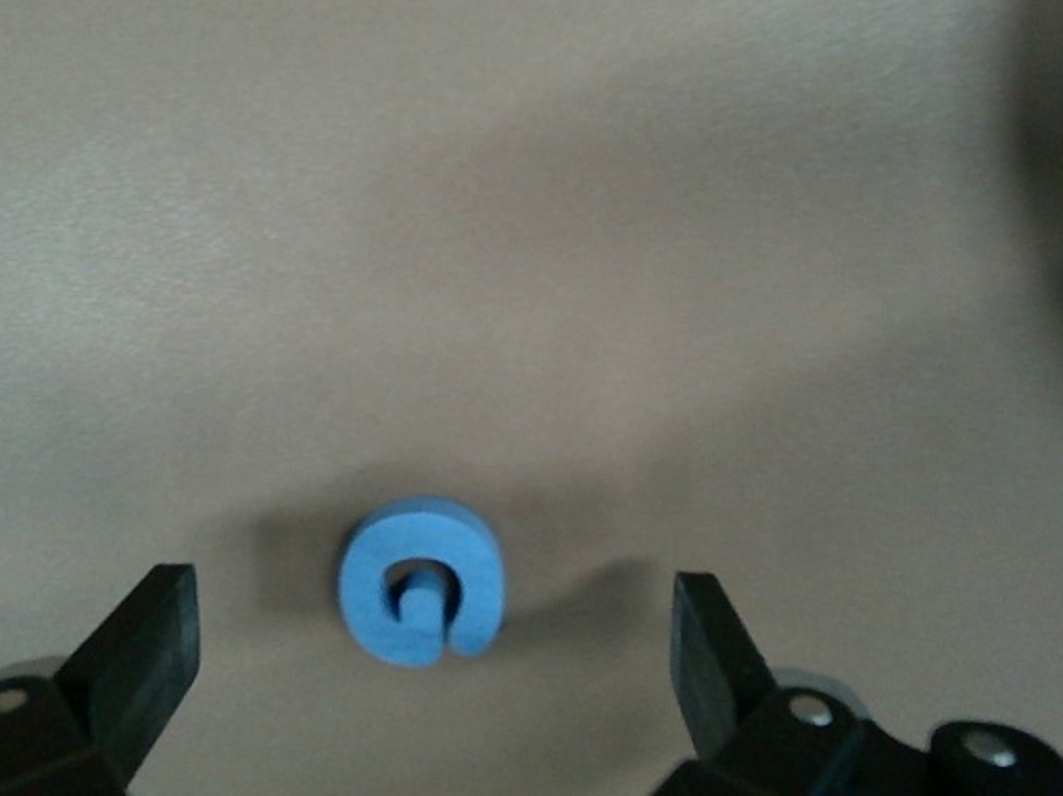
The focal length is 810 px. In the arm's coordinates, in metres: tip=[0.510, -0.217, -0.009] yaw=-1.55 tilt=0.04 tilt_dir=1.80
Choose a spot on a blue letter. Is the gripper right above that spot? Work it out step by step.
Blue letter: pixel (414, 579)
Going straight down, the gripper lands at: (436, 609)
Error right in the image ≈ -0.003 m
Error up in the image ≈ 0.009 m
Image right, in the arm's axes = (cos(yaw), sin(yaw)) = (cos(-1.55), sin(-1.55)) = (0.021, -1.000)
Image up, in the arm's axes = (-sin(yaw), cos(yaw)) = (1.000, 0.021)
Move = error right × image right + error up × image up = -0.003 × (0.021, -1.000) + 0.009 × (1.000, 0.021) = (0.009, 0.003) m
New position = tip + move = (0.510, -0.217) + (0.009, 0.003) = (0.519, -0.214) m
Length of the move = √(0.009² + 0.003²) = 0.009 m
Lined up (within 0.02 m)? 0.009 < 0.02, so yes
